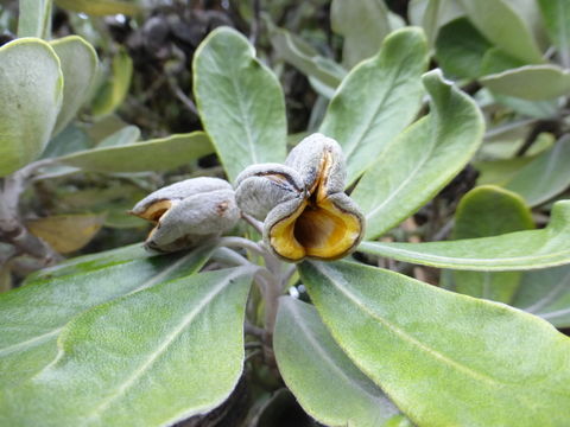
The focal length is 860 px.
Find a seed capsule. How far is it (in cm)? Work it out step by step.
Location: (304, 202)
Edges: (268, 164), (343, 255)
Size in pixels = √((343 − 268)² + (255 − 164)²) = 118 px
Real size ≈ 2.0 cm
Distance = focal length × real size ÷ size in pixels = 860 × 2.0 ÷ 118 = 14.6 cm
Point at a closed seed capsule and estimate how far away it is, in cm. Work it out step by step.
Location: (188, 212)
Edges: (131, 212), (234, 199)
Size in pixels = √((234 − 131)² + (212 − 199)²) = 104 px
Real size ≈ 2.0 cm
Distance = focal length × real size ÷ size in pixels = 860 × 2.0 ÷ 104 = 16.5 cm
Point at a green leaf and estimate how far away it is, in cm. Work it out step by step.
Location: (420, 158)
Edges: (366, 235), (468, 96)
Size in pixels = √((468 − 366)² + (235 − 96)²) = 172 px
Real size ≈ 3.5 cm
Distance = focal length × real size ÷ size in pixels = 860 × 3.5 ÷ 172 = 17.5 cm
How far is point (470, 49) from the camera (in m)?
0.237
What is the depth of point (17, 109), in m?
0.149
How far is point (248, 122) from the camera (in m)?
0.199
